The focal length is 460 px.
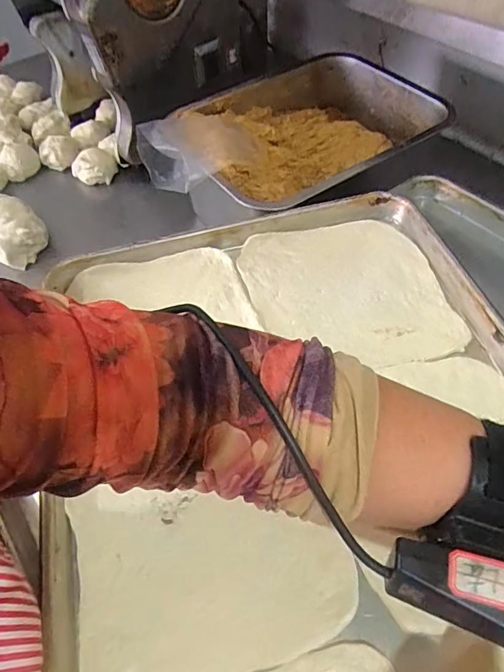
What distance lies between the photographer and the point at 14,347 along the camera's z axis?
179 millimetres

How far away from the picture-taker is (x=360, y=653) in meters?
0.29

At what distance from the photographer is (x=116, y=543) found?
33.9cm

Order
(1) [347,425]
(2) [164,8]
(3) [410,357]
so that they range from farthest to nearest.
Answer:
1. (2) [164,8]
2. (3) [410,357]
3. (1) [347,425]

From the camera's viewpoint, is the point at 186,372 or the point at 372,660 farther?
the point at 372,660

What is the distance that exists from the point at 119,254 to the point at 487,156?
718mm

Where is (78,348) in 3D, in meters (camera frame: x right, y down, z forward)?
(-0.074, 0.005, 0.196)

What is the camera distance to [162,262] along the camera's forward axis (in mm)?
500

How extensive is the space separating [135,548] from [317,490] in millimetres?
182

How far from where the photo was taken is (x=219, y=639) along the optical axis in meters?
0.30

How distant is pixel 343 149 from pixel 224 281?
36.3 cm

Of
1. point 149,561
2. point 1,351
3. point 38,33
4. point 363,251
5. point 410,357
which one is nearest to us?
point 1,351

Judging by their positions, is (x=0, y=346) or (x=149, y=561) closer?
(x=0, y=346)

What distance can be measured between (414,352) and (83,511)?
1.028 feet

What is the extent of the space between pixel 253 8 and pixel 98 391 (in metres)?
1.15

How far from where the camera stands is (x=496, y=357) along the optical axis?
407 mm

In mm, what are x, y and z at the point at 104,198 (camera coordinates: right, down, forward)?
(-255, -238, 791)

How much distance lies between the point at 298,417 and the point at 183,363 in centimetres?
6.2

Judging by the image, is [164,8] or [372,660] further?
[164,8]

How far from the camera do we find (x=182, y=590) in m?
0.32

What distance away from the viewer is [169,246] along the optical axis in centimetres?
49.6

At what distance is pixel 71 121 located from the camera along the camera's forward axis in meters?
0.86

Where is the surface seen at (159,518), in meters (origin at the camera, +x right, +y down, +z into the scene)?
(-0.071, 0.139, 0.348)
